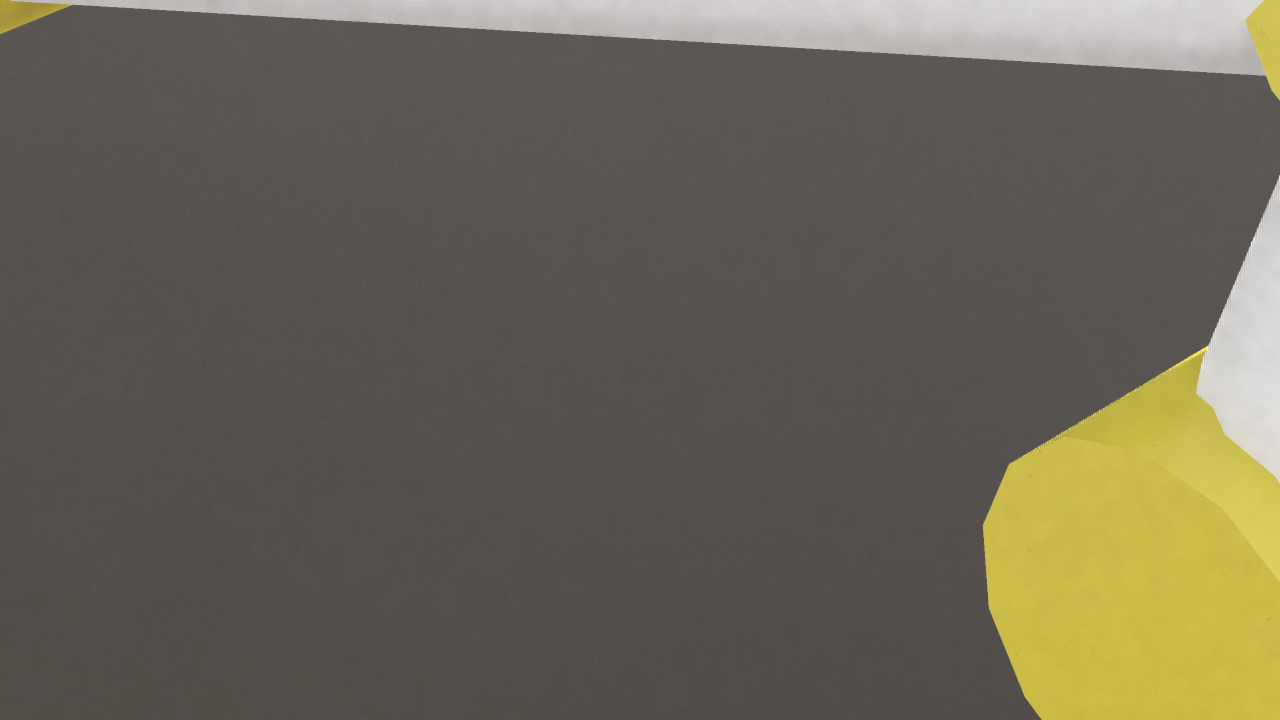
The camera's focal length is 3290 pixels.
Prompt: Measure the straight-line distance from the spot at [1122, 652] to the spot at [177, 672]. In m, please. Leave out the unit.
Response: 0.60

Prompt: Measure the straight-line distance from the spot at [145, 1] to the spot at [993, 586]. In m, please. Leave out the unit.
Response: 0.15

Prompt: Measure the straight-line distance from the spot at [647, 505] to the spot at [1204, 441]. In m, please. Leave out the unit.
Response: 0.49

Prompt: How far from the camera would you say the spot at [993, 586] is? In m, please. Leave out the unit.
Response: 0.47

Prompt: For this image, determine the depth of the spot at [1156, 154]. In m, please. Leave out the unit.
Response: 0.80

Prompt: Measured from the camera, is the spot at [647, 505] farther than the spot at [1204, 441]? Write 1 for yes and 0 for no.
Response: 1

